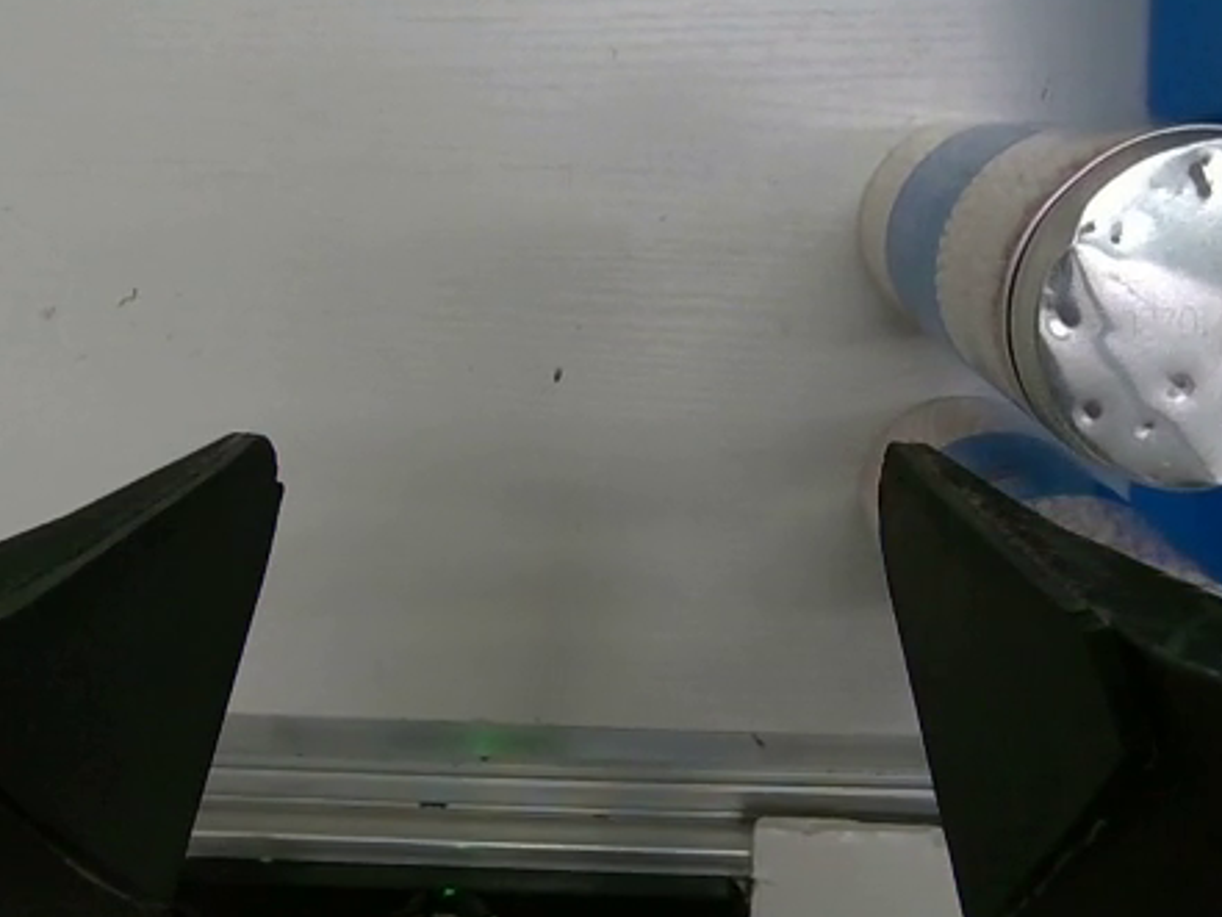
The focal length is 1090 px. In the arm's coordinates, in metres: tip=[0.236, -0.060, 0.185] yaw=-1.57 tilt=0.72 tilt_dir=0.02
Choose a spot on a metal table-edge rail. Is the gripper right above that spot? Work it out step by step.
Metal table-edge rail: at (303, 790)
Where the gripper would land: (606, 302)
Gap right in the image ≈ -0.103 m
Gap up in the image ≈ -0.170 m
Image right, in the arm's axes = (cos(yaw), sin(yaw)) = (cos(-1.57), sin(-1.57)) = (0.001, -1.000)
Image up, in the arm's axes = (-sin(yaw), cos(yaw)) = (1.000, 0.001)
Move = gap right * image right + gap up * image up = -0.103 * (0.001, -1.000) + (-0.170) * (1.000, 0.001) = (-0.170, 0.103) m
Target = tip + move = (0.236, -0.060) + (-0.170, 0.103) = (0.066, 0.043) m
Length of the move = sqrt((-0.170)^2 + 0.103^2) = 0.199 m
Lined up (within 0.02 m)? 0.199 >= 0.02, so no
